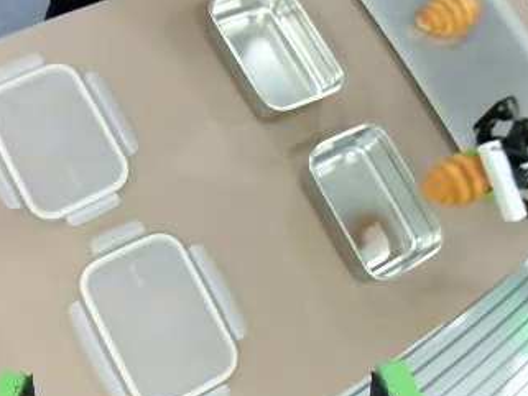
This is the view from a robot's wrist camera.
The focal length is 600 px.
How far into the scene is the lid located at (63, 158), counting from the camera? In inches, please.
27.3
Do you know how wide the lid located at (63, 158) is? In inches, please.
5.1
